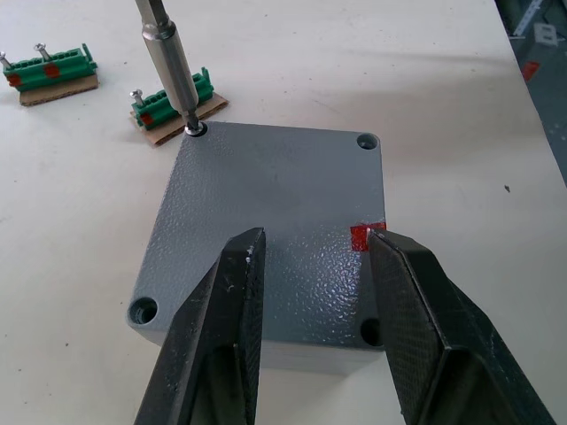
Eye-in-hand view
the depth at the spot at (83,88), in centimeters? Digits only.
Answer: 22
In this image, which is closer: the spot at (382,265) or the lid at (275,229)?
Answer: spot at (382,265)
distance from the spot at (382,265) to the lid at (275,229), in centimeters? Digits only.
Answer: 4
